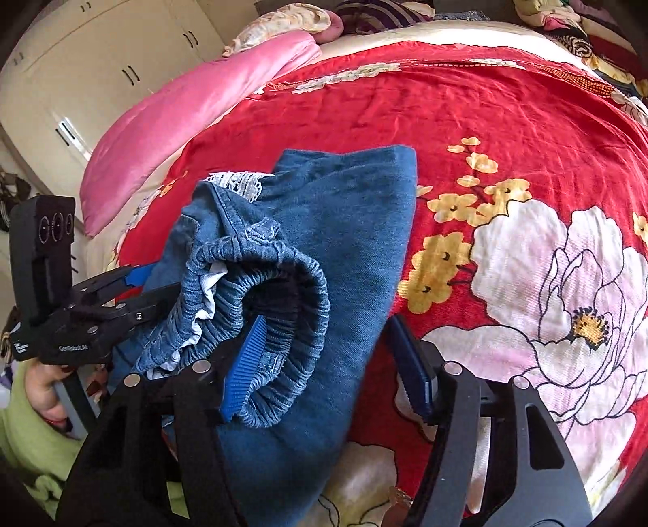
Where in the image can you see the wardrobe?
[81,81]

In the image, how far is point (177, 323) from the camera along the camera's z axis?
10.6 centimetres

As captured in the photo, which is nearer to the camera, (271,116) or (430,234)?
(430,234)

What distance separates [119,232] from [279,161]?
0.42m

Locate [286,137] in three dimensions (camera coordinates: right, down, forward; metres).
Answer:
(-0.042, -0.138, 0.259)

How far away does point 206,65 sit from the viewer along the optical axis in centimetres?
74.1

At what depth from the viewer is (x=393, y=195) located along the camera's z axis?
0.13 metres

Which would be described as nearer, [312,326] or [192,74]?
[312,326]

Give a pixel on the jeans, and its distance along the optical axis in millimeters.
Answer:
(332, 227), 134 millimeters

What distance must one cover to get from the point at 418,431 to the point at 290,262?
0.286ft

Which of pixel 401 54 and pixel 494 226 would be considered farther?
pixel 401 54

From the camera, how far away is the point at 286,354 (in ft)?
0.34

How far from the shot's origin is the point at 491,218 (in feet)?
0.35

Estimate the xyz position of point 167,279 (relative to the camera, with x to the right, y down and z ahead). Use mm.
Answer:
(-118, 16, 162)

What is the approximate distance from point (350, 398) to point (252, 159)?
0.844 feet

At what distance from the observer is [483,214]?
0.11m

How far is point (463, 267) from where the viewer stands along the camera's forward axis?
10.4 cm

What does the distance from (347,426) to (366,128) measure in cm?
22.9

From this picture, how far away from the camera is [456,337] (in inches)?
3.67
